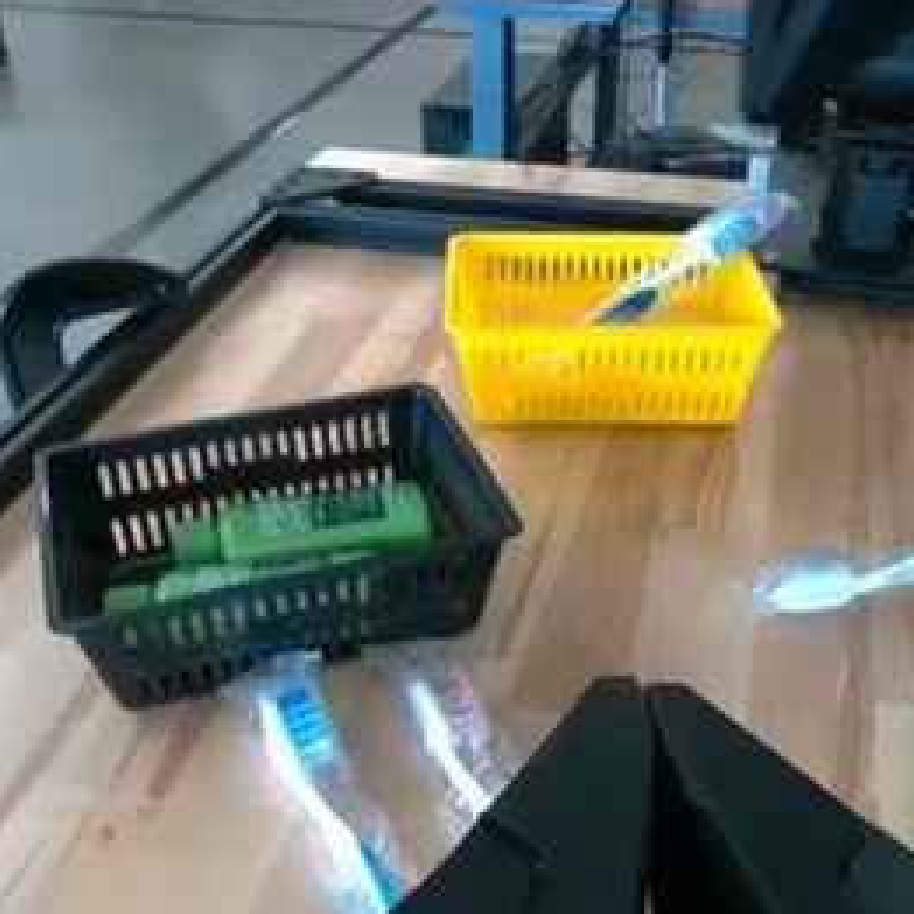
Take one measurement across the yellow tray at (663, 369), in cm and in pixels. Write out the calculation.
Actual span ≈ 14.9 cm
Opposite edges: (449, 327), (779, 327)
Span in the image = 779 - 449 = 330 px
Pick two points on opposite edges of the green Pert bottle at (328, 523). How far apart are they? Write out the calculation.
Actual span ≈ 9.9 cm
Opposite edges: (172, 541), (430, 512)
Span in the image = sqrt((430 - 172)^2 + (541 - 512)^2) = 260 px
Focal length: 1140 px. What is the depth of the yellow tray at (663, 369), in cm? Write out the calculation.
Depth = focal length * actual span / span in the image = 1140 * 14.9 / 330 = 51.5 cm
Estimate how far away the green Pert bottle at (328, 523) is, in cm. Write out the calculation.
Depth = focal length * actual span / span in the image = 1140 * 9.9 / 260 = 43.4 cm
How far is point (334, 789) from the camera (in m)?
0.353
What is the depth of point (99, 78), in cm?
438.1
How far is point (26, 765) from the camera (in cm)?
37.1
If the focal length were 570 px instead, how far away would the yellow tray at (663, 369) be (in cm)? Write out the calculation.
Depth = focal length * actual span / span in the image = 570 * 14.9 / 330 = 25.7 cm
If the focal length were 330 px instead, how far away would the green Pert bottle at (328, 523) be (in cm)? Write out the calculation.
Depth = focal length * actual span / span in the image = 330 * 9.9 / 260 = 12.6 cm
